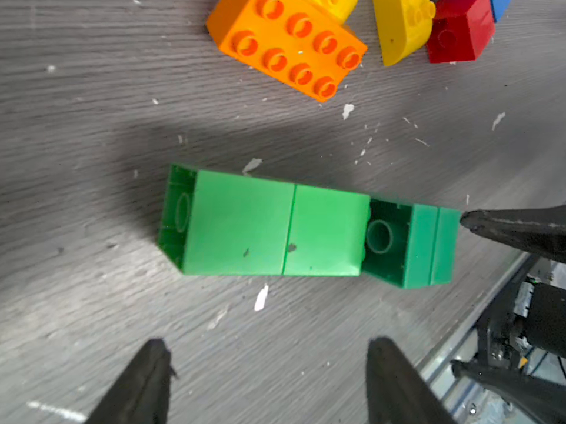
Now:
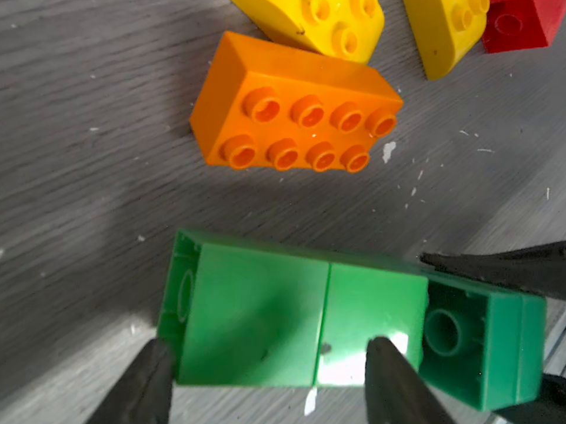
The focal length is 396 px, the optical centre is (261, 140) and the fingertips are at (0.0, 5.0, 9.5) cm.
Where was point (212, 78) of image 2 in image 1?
out of view
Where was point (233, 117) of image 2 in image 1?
[247, 12]
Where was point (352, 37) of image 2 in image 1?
out of view
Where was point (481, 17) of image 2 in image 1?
[428, 22]
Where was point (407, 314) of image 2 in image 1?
[353, 223]
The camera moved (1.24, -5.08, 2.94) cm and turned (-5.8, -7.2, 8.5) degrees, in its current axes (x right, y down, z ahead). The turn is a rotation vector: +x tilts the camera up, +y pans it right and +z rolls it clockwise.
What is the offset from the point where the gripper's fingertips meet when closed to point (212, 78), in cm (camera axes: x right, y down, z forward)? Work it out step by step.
Match in image 1: out of view, so can't triangulate
Depth by eye ≈ 11.3 cm
Right of the camera = (x − centre x) × depth ÷ focal length = (212 − 261) × 11.3 ÷ 396 = -1.4 cm
Down from the camera = (y − centre y) × depth ÷ focal length = (78 − 140) × 11.3 ÷ 396 = -1.8 cm
Offset = (right, down, depth) − fingertips = (-1.4, -1.8, 11.3) − (0.0, 5.0, 9.5) = (-1.4, -6.8, 1.8) cm
Between the fingers? no
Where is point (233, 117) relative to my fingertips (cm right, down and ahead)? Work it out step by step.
Match in image 1: (247, 12)
Lens distortion: small
Corrected for the turn = (247, 12) rotated by (5.8, 7.2, -8.5) degrees = (275, -34)
Shift in y = -34 − 117 = -151 px
Pixels from centre = -34 − 140 = -174 px
Depth = (focal length × move down − pixels from centre × move ahead) ÷ shift = (396 × (-5.08) − (-174) × 2.94) ÷ (-151) = (-2011.68 − (-511.56)) ÷ (-151) = -1500.12 ÷ (-151) = 9.9 cm
Right of the camera = (x − centre x) × depth ÷ focal length = (233 − 261) × 9.9 ÷ 396 = -0.7 cm
Down from the camera = (y − centre y) × depth ÷ focal length = (117 − 140) × 9.9 ÷ 396 = -0.6 cm
Offset = (right, down, depth) − fingertips = (-0.7, -0.6, 9.9) − (0.0, 5.0, 9.5) = (-0.7, -5.6, 0.4) cm
Between the fingers? no
